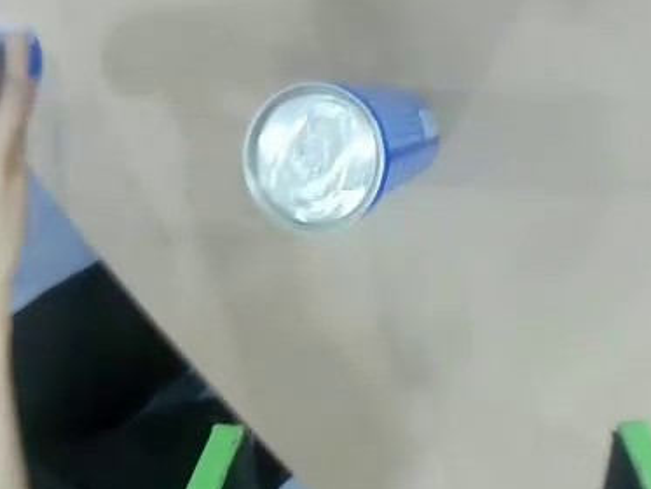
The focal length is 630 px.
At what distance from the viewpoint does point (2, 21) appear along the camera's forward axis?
405 millimetres

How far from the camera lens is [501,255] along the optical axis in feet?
1.09

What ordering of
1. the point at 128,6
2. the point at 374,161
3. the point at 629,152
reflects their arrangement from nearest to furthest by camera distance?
the point at 374,161 → the point at 629,152 → the point at 128,6

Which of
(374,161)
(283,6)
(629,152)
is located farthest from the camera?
(283,6)

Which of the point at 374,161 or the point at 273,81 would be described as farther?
the point at 273,81

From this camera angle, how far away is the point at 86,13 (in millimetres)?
381

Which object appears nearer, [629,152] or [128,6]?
[629,152]

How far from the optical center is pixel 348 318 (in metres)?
0.37

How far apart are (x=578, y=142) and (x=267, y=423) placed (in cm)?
25.7

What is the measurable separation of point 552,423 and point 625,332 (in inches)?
2.73

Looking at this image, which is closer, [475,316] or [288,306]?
[475,316]

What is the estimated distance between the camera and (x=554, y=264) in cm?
32.5

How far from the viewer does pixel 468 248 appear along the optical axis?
337 mm

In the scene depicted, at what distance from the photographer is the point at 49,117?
40.6 centimetres

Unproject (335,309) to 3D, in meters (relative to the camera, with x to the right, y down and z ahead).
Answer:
(0.006, 0.038, 0.369)

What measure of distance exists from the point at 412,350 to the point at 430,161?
0.11 meters

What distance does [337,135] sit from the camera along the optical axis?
8.51 inches

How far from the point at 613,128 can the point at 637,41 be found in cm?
4.8

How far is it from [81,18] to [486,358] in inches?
13.21

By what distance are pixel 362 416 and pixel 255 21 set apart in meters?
0.24

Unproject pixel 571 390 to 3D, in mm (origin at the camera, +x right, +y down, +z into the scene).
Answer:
(139, 83, 336)

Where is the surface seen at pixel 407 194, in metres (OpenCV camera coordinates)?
(0.044, -0.027, 0.342)

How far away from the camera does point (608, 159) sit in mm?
304
